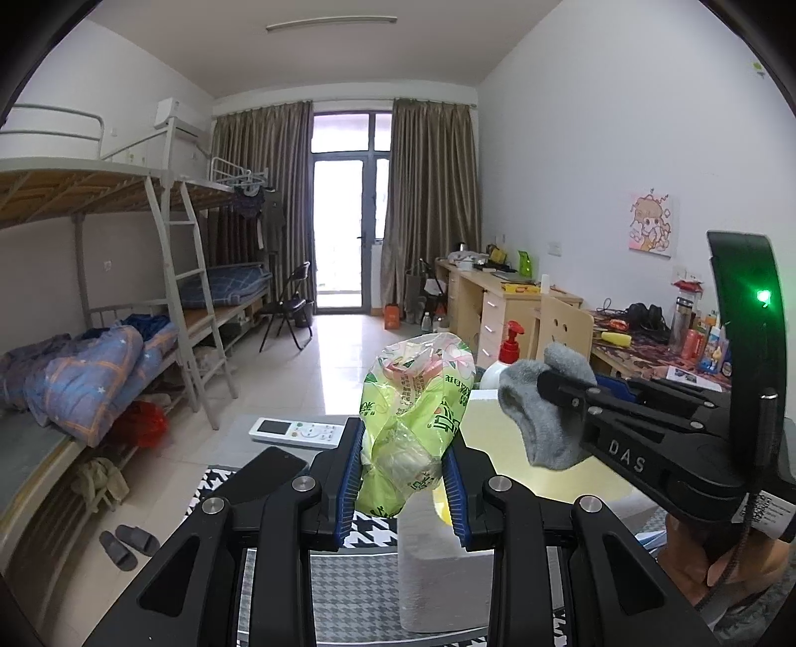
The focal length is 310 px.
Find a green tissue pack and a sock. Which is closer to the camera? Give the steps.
Green tissue pack: pixel (417, 423), depth ≈ 9.9 cm
Sock: pixel (540, 413), depth ≈ 16.8 cm
Depths: 9.9 < 16.8
Answer: green tissue pack
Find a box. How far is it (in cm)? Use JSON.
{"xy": [483, 398], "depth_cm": 27.2}
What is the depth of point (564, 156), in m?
1.597
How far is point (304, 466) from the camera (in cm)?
37.3
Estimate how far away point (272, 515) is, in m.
0.060
